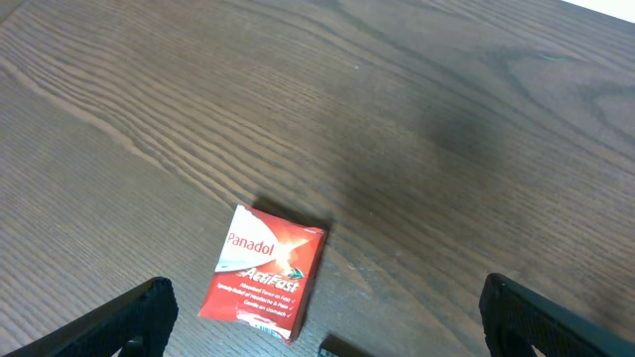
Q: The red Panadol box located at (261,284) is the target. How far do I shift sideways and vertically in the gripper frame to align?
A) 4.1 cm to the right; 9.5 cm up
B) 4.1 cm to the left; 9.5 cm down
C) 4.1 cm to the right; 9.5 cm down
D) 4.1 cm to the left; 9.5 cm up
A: B) 4.1 cm to the left; 9.5 cm down
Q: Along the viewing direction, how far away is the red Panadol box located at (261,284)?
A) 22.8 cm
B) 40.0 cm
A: A) 22.8 cm
